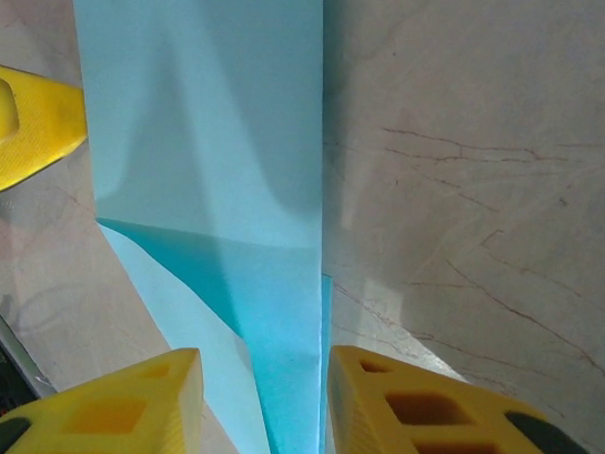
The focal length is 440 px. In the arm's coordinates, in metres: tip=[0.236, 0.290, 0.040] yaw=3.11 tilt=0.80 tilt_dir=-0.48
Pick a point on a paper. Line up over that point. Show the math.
Paper: pixel (199, 32)
Going straight down, the gripper lands at: (338, 329)
Error right in the image ~ -0.034 m
Error up in the image ~ 0.077 m
Image right, in the arm's axes = (cos(yaw), sin(yaw)) = (cos(3.11), sin(3.11)) = (-1.000, 0.032)
Image up, in the arm's axes = (-sin(yaw), cos(yaw)) = (-0.032, -1.000)
Move = error right * image right + error up * image up = -0.034 * (-1.000, 0.032) + 0.077 * (-0.032, -1.000) = (0.032, -0.078) m
New position = tip + move = (0.236, 0.290) + (0.032, -0.078) = (0.268, 0.212) m
Distance to move = sqrt(0.032**2 + (-0.078)**2) = 0.084 m
Lined up before the move (within 0.02 m)? 0.084 >= 0.02, so no
